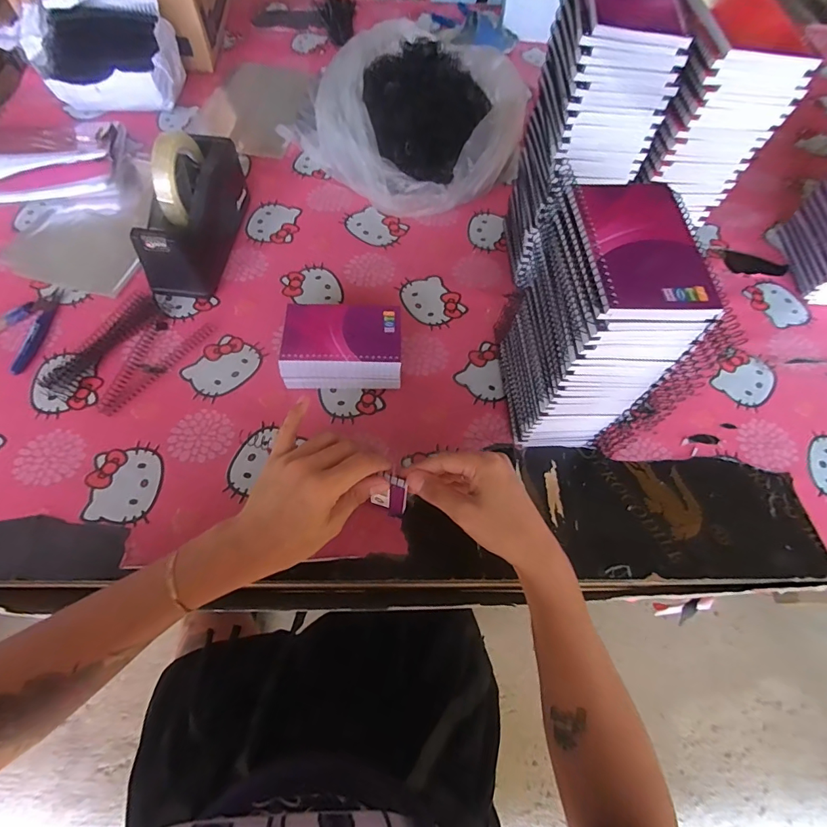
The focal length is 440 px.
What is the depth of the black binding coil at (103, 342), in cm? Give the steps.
Edges: (52, 391), (157, 300)
Actual size ≈ 16.1 cm
Size in pixels = √((157 - 52)² + (391 - 300)²) = 139 px
Distance = focal length · actual size / size in pixels = 440 · 16.1 / 139 = 51.0 cm
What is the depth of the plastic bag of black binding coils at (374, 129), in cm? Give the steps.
Edges: (330, 60), (511, 174)
Actual size ≈ 32.7 cm
Size in pixels = √((511 - 330)² + (174 - 60)²) = 214 px
Distance = focal length · actual size / size in pixels = 440 · 32.7 / 214 = 67.2 cm
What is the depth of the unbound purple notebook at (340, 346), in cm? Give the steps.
Edges: (280, 348), (401, 347)
Actual size ≈ 13.9 cm
Size in pixels = √((401 - 280)² + (348 - 347)²) = 121 px
Distance = focal length · actual size / size in pixels = 440 · 13.9 / 121 = 50.5 cm
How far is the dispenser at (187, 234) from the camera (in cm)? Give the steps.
Edges: (210, 136), (168, 296)
Actual size ≈ 20.6 cm
Size in pixels = √((210 - 168)² + (296 - 136)²) = 165 px
Distance = focal length · actual size / size in pixels = 440 · 20.6 / 165 = 54.9 cm
